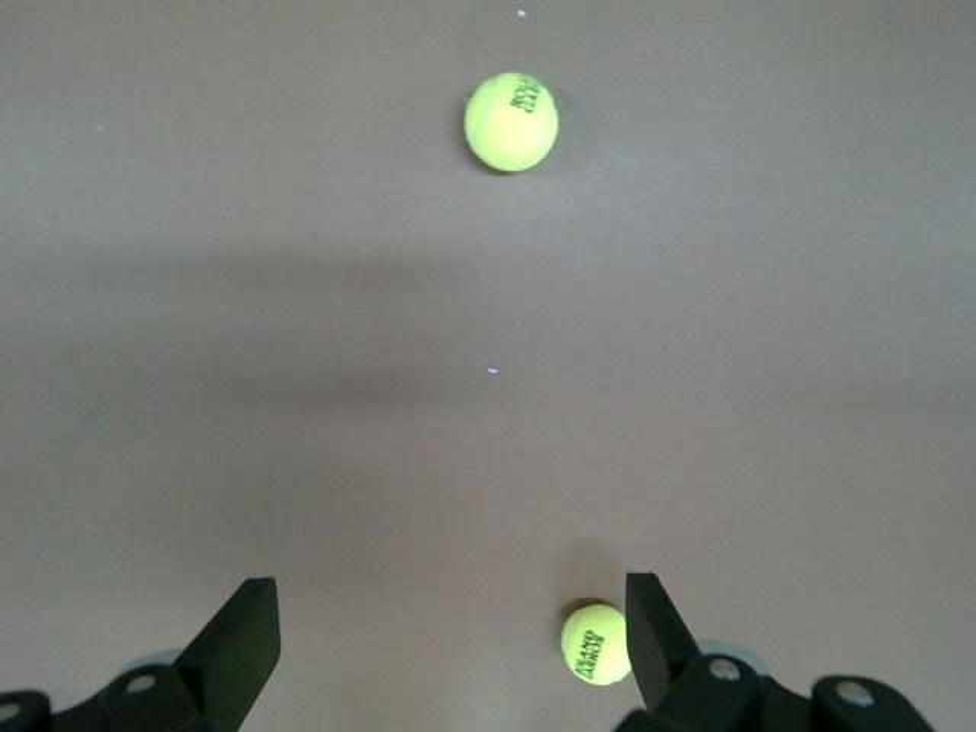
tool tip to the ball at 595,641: 16.4 inches.
